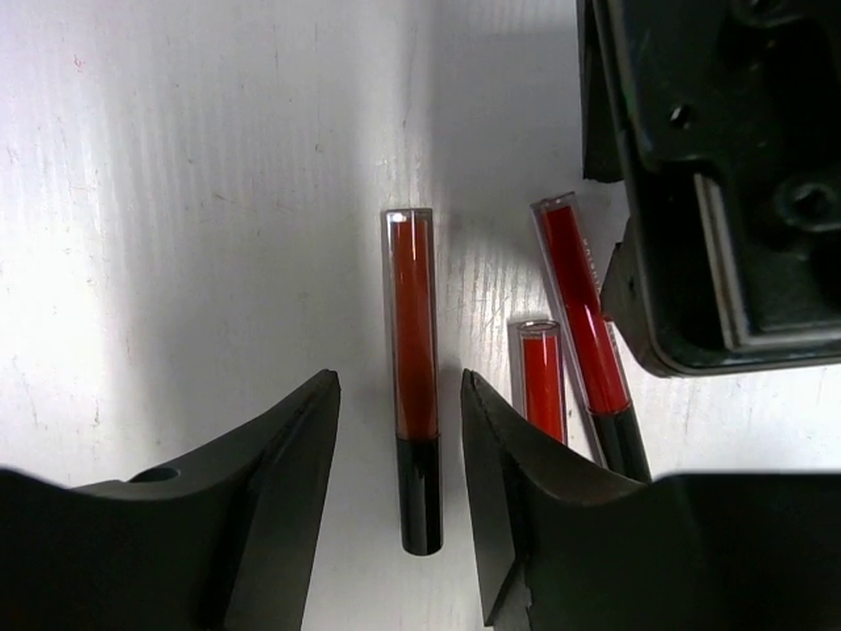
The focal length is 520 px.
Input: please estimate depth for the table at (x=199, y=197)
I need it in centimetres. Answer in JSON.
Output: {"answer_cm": 14}
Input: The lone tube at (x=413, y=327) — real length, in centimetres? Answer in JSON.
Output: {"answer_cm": 10}
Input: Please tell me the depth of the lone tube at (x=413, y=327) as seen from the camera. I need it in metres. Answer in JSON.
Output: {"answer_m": 0.15}
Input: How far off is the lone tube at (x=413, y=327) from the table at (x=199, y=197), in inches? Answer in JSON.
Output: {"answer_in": 3}
